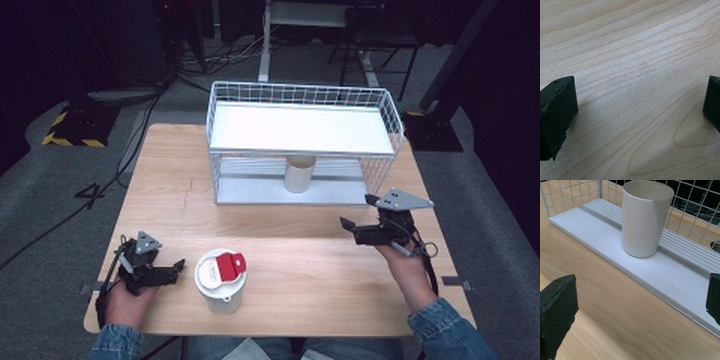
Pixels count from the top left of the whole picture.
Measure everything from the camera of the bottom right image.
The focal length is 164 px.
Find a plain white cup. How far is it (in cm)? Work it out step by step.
Location: (646, 218)
Opposite edges: (623, 218), (665, 219)
Size in the image = sqrt((665 - 623)^2 + (219 - 218)^2) = 42 px
Actual size: about 6.3 cm
Depth = focal length * actual size / size in the image = 164 * 6.3 / 42 = 24.6 cm
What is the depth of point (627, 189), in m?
0.232
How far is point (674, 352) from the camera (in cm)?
19.7
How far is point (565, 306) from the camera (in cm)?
7.7
